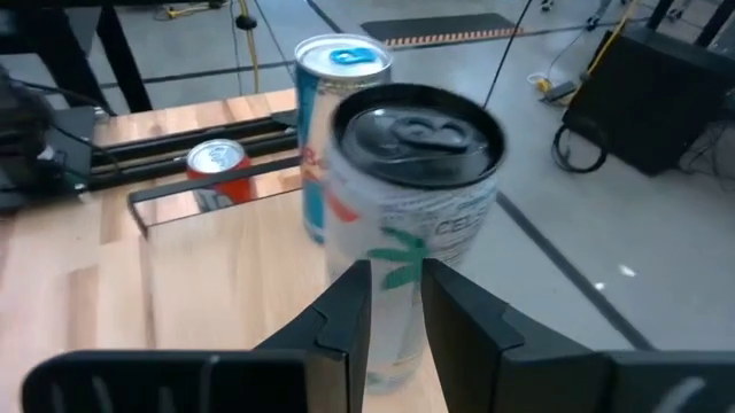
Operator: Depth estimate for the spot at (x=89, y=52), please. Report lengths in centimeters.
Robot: The camera is 80.5 centimeters from the spot at (x=89, y=52).
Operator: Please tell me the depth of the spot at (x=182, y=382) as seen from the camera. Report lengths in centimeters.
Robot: Around 3.6 centimeters.
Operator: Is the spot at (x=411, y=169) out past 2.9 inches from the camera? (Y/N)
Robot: Y
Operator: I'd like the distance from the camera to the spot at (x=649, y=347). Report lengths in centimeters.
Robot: 130.1 centimeters or so.
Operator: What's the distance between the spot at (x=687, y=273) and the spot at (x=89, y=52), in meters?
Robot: They're about 2.163 meters apart.
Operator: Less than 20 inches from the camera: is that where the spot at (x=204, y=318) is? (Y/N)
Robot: Y
